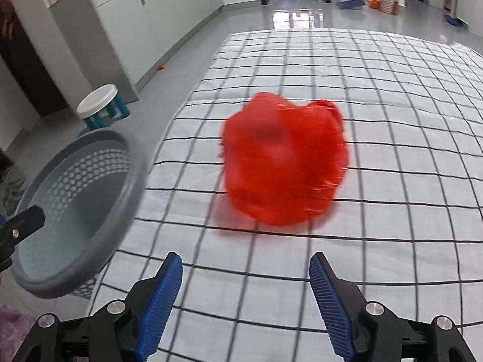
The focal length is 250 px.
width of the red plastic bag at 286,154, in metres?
That'd be about 0.105 metres.
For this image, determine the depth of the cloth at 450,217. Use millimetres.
That's 182 millimetres.
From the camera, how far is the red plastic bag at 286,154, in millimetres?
Approximately 192 millimetres.
